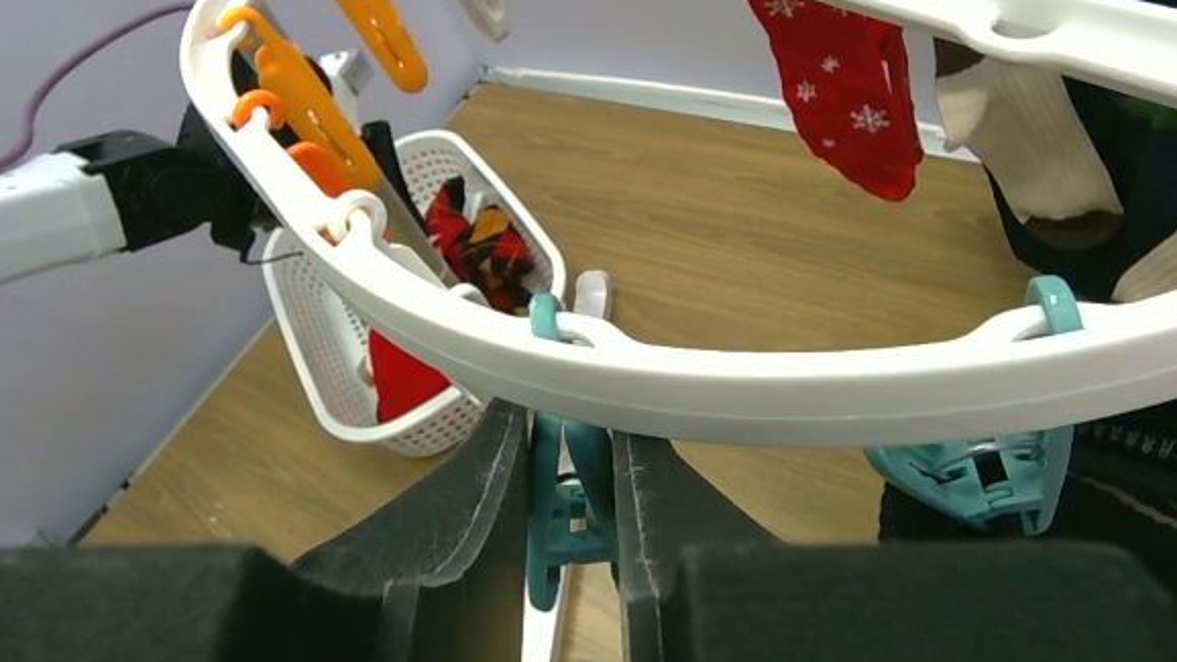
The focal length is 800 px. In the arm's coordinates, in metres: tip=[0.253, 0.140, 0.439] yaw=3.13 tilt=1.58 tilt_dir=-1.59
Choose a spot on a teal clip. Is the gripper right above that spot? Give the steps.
Teal clip: pixel (573, 510)
Spot straight below the gripper: (575, 405)
Offset right in the picture ~ 0.002 m
Offset up in the picture ~ -0.024 m
Picture right, in the arm's axes = (cos(yaw), sin(yaw)) = (cos(3.13), sin(3.13)) = (-1.000, 0.012)
Picture up, in the arm's axes = (-sin(yaw), cos(yaw)) = (-0.012, -1.000)
Move = offset right * picture right + offset up * picture up = 0.002 * (-1.000, 0.012) + (-0.024) * (-0.012, -1.000) = (-0.002, 0.024) m
New position = tip + move = (0.253, 0.140) + (-0.002, 0.024) = (0.251, 0.164) m
Length of the move = sqrt((-0.002)**2 + 0.024**2) = 0.024 m
Lined up (within 0.02 m)? 0.024 >= 0.02, so no
